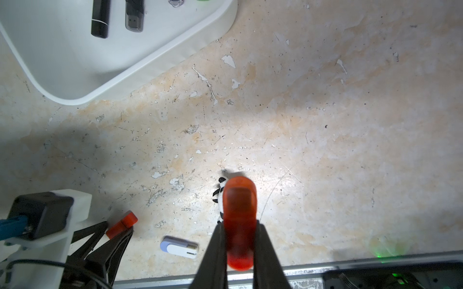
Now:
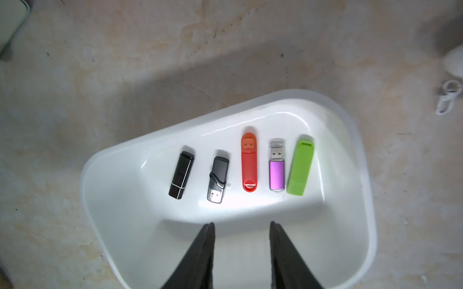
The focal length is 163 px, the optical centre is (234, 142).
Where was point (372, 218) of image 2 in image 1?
out of view
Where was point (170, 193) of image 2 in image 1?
[93, 33]
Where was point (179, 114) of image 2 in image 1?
out of view
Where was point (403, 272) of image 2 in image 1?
[320, 60]
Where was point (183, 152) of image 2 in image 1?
out of view
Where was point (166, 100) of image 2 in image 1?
out of view
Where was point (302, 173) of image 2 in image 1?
out of view
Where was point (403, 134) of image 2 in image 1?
out of view
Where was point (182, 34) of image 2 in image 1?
out of view
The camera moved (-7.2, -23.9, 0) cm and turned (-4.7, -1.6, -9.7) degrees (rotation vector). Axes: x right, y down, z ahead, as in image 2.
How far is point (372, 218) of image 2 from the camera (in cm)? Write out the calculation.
In image 1: out of view, so can't triangulate
Depth by eye ≈ 11.8 cm
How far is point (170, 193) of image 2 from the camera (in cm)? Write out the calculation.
In image 1: (93, 33)
Lens distortion: small, but non-square pixels can throw off triangulation
Depth by eye ≈ 20.3 cm
